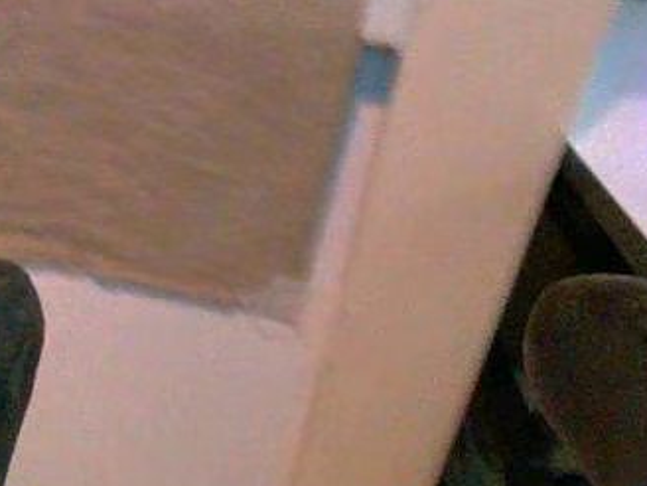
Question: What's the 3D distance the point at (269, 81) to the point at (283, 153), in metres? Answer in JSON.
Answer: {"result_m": 0.043}

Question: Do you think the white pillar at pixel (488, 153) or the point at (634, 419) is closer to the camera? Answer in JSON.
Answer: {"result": "point at (634, 419)"}

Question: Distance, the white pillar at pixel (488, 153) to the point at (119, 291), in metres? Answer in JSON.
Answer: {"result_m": 0.248}

